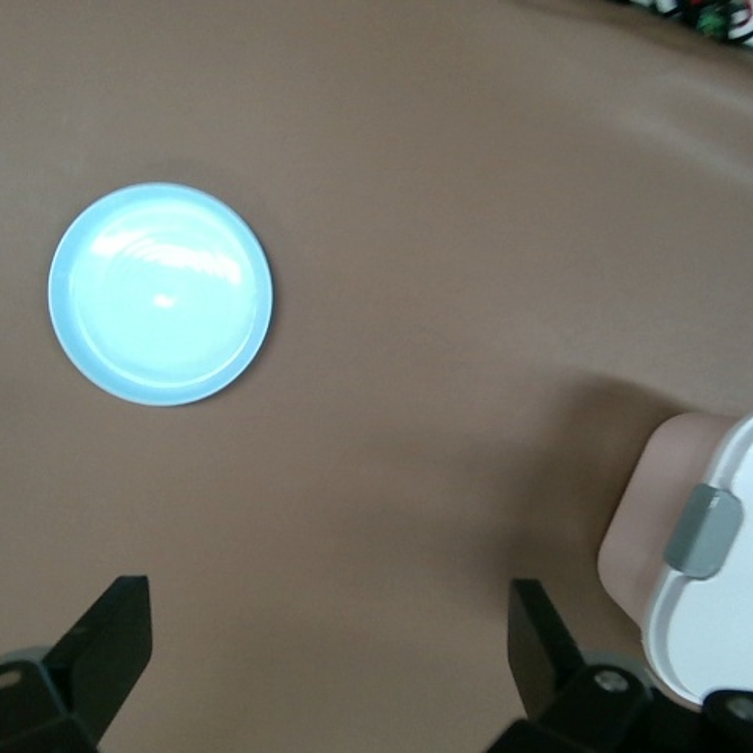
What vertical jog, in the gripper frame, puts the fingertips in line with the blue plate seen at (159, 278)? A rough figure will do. 0.12 m up
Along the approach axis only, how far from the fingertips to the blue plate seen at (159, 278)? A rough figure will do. 0.37 m
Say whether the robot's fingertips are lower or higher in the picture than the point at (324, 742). higher
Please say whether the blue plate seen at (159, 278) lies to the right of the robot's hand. no
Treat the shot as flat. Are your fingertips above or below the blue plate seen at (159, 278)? below
